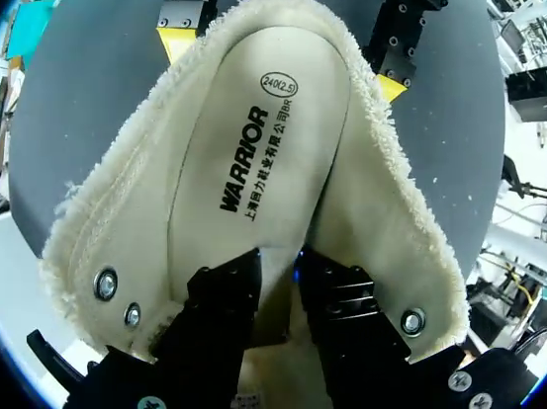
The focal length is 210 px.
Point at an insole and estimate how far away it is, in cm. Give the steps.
Location: (270, 122)
Endpoints: (184, 157), (318, 196)
Size in the image = sqrt((318 - 184)^2 + (196 - 157)^2) = 140 px
Real size: about 6.4 cm
Depth = focal length * real size / size in the image = 210 * 6.4 / 140 = 9.6 cm
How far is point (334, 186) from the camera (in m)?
0.093
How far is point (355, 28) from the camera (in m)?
0.109
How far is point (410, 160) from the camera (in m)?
0.119
